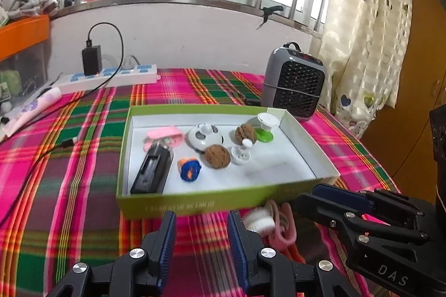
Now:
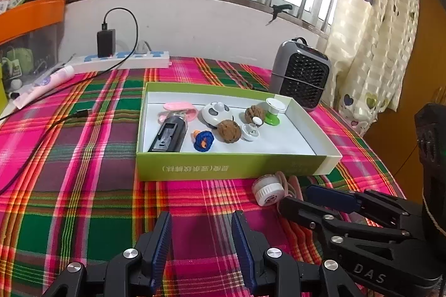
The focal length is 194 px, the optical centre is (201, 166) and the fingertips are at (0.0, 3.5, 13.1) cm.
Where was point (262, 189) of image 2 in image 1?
[251, 224]
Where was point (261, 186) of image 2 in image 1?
[249, 222]
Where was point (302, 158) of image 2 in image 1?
[295, 184]
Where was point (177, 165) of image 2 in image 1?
[161, 205]
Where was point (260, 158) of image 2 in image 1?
[249, 190]
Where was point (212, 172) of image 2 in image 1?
[197, 209]
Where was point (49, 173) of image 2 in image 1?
[39, 210]
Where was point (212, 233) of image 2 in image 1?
[199, 273]
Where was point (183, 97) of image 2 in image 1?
[169, 119]
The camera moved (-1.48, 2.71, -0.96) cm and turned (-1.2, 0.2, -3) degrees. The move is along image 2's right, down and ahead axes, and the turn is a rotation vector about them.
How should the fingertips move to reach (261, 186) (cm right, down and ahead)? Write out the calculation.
In image 1: (249, 222)
Lens distortion: small
Without the rotation = (249, 222) rotated by (1.2, -0.2, 3) degrees = (245, 220)
Disparity in y = 220 - 186 = 34 px
Pixels from centre = 220 - 166 = 54 px
Depth = (focal length · move down - pixels from centre · move ahead) / disparity = (194 · 2.71 - 54 · (-0.96)) / 34 = (525.74 - (-51.84)) / 34 = 577.58 / 34 = 17.0 cm
Right of the camera = (x - centre x) · depth / focal length = (261 - 201) · 17.0 / 194 = 5.3 cm
Down from the camera = (y - centre y) · depth / focal length = (186 - 166) · 17.0 / 194 = 1.8 cm
Offset = (right, down, depth) - fingertips = (5.3, 1.8, 17.0) - (0.0, 3.5, 13.1) = (5.3, -1.7, 3.9) cm
Would closing now pinch that exact spot? no
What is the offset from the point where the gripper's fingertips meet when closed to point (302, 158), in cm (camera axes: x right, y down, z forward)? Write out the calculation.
In image 1: (295, 184)
Lens distortion: too large to triangulate
Depth by eye ≈ 18.2 cm
Right of the camera ≈ 10.5 cm
Down from the camera ≈ -0.9 cm
Offset = (right, down, depth) - fingertips = (10.5, -0.9, 18.2) - (0.0, 3.5, 13.1) = (10.5, -4.4, 5.1) cm
Would closing now pinch that exact spot? no
